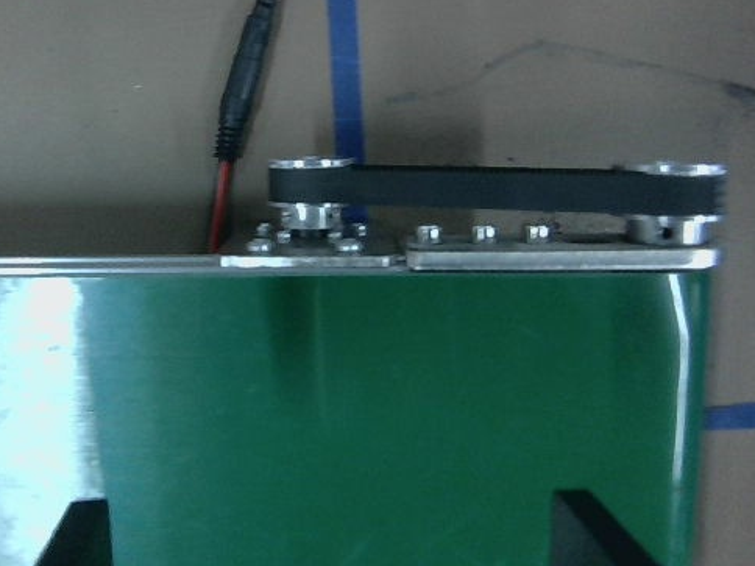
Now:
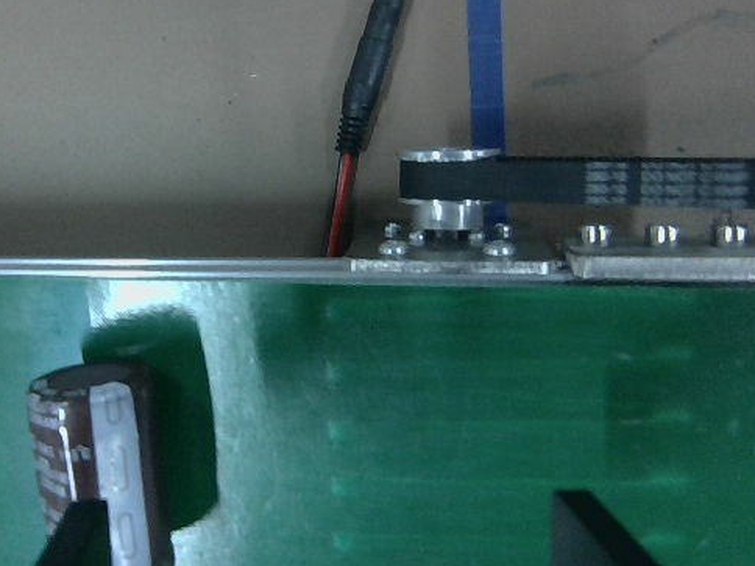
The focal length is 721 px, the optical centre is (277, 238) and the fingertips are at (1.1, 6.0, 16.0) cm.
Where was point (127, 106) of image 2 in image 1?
[15, 112]
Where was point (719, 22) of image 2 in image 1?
[540, 51]
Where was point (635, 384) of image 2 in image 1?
[469, 364]
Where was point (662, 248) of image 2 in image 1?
[481, 244]
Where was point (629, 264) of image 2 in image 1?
[453, 257]
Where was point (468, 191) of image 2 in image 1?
[329, 195]
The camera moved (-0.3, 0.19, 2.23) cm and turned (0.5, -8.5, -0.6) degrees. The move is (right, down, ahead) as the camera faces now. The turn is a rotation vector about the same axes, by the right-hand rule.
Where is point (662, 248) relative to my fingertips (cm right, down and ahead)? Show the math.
Same point in image 1: (481, 244)
Lens distortion: small
With the camera's turn undone = (481, 244) rotated by (-0.5, 8.5, 0.6) degrees = (602, 254)
Parallax in x = 602 − 662 = -60 px
Pixels from centre = 602 − 277 = 325 px
Depth = (focal length × move right − pixels from centre × move ahead) ÷ parallax = (721 × (-0.3) − 325 × 2.23) ÷ (-60) = (-216.3 − 724.75) ÷ (-60) = -941.05 ÷ (-60) = 15.7 cm
Right of the camera = (x − centre x) × depth ÷ focal length = (662 − 277) × 15.7 ÷ 721 = 8.4 cm
Down from the camera = (y − centre y) × depth ÷ focal length = (248 − 238) × 15.7 ÷ 721 = 0.2 cm
Offset = (right, down, depth) − fingertips = (8.4, 0.2, 15.7) − (1.1, 6.0, 16.0) = (7.3, -5.8, -0.3) cm
Would closing now pinch that exact spot? no
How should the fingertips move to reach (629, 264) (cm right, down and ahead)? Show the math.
Same point in image 1: (453, 257)
Lens distortion: small
With the camera's turn undone = (453, 257) rotated by (-0.5, 8.5, 0.6) degrees = (571, 267)
Parallax in x = 571 − 629 = -58 px
Pixels from centre = 571 − 277 = 294 px
Depth = (focal length × move right − pixels from centre × move ahead) ÷ parallax = (721 × (-0.3) − 294 × 2.23) ÷ (-58) = (-216.3 − 655.62) ÷ (-58) = -871.92 ÷ (-58) = 15.0 cm
Right of the camera = (x − centre x) × depth ÷ focal length = (629 − 277) × 15.0 ÷ 721 = 7.3 cm
Down from the camera = (y − centre y) × depth ÷ focal length = (264 − 238) × 15.0 ÷ 721 = 0.5 cm
Offset = (right, down, depth) − fingertips = (7.3, 0.5, 15.0) − (1.1, 6.0, 16.0) = (6.2, -5.5, -1.0) cm
Would closing now pinch that exact spot? no
